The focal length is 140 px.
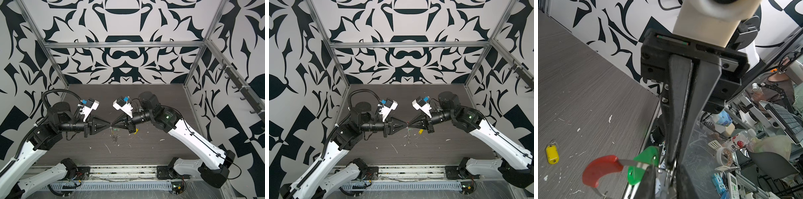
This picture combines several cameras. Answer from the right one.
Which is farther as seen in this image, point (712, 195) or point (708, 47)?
point (712, 195)

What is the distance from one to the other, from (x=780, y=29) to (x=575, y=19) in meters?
0.966

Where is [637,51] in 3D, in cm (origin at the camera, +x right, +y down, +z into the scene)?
(-17.9, -24.1, 74.2)

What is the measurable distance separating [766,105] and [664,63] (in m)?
0.569

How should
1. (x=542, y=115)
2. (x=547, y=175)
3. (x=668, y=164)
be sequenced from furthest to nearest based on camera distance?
(x=542, y=115) → (x=547, y=175) → (x=668, y=164)

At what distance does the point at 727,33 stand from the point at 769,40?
66.9cm

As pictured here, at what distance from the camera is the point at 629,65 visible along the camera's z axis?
0.793m

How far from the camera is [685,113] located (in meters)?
0.107

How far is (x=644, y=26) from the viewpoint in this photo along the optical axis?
0.670 m

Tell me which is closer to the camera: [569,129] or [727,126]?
[569,129]

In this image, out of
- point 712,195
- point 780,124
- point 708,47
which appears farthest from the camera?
point 712,195

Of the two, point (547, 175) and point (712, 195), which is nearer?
point (547, 175)

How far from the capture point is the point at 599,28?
708 mm

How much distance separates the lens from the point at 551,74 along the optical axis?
488 mm

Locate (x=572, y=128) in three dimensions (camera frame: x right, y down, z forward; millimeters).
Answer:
(-304, 84, 429)

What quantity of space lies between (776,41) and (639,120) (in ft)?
2.221

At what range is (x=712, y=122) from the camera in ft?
2.875

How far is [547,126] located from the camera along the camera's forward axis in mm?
393

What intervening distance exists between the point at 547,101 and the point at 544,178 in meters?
0.215

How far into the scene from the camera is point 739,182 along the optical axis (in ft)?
2.446

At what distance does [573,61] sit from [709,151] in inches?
30.21

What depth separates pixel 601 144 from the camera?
459mm

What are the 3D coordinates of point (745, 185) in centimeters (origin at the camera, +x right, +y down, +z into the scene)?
(38.4, 41.0, 76.1)
